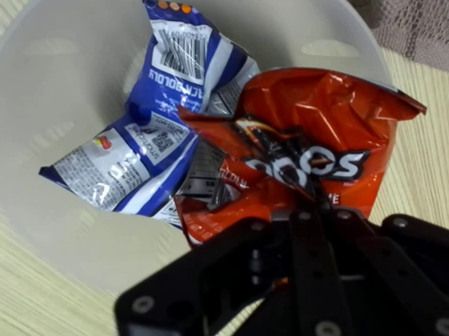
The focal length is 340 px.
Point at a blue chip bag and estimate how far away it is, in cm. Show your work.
Pixel: (124, 171)
Opposite edges: (108, 210), (220, 32)
Size in pixels = sqrt((220 - 108)^2 + (210 - 32)^2) = 210 px
Actual size ≈ 11.8 cm
Distance from the camera = focal length * actual size / size in pixels = 340 * 11.8 / 210 = 19.1 cm
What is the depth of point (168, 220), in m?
0.209
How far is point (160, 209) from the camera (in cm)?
19.9
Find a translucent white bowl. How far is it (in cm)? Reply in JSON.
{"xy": [64, 66], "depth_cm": 21.6}
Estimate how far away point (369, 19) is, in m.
0.211
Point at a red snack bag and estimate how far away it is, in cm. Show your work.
Pixel: (305, 138)
Opposite edges: (287, 68), (308, 198)
Size in pixels = sqrt((308 - 287)^2 + (198 - 68)^2) = 132 px
Actual size ≈ 5.8 cm
Distance from the camera = focal length * actual size / size in pixels = 340 * 5.8 / 132 = 14.9 cm
